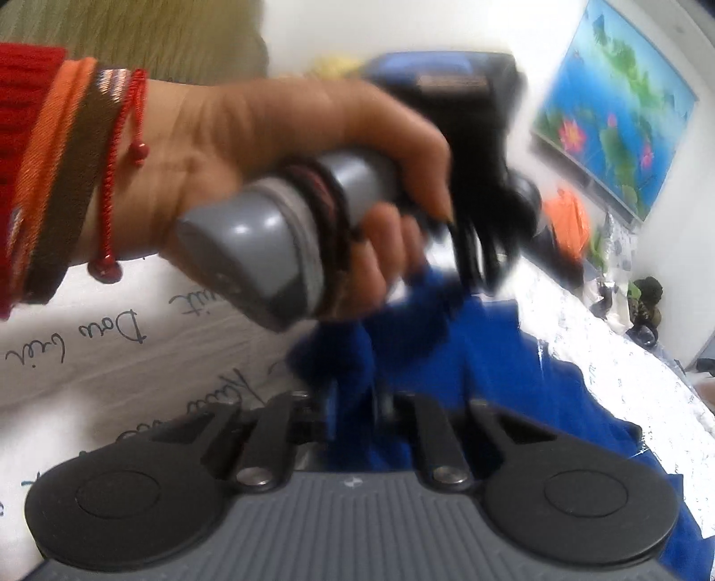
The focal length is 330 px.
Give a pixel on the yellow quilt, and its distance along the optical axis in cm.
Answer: I don't see a yellow quilt.
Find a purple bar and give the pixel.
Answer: This photo doesn't show any purple bar.
What is the depth value of the spot at pixel (556, 208)?
Answer: 128.2 centimeters
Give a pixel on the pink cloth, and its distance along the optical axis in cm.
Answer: I don't see any pink cloth in this image.
How far does the camera sit from the spot at pixel (445, 148)?
Answer: 11.1 centimeters
